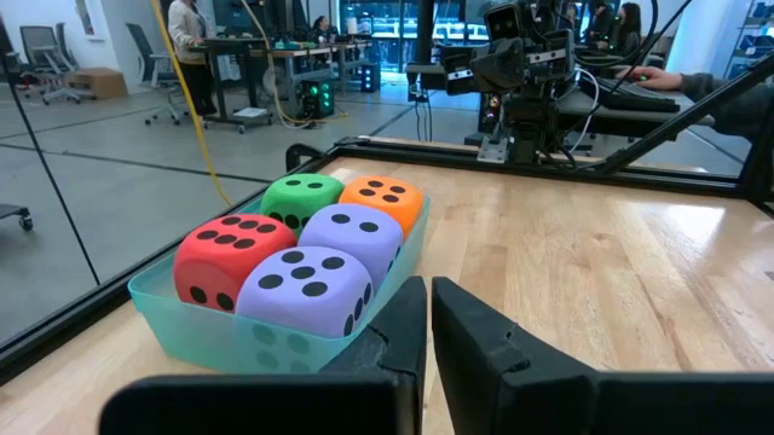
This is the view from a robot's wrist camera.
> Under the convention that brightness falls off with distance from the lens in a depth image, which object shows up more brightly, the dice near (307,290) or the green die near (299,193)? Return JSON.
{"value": "the dice"}
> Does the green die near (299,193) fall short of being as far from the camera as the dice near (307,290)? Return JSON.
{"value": "no"}
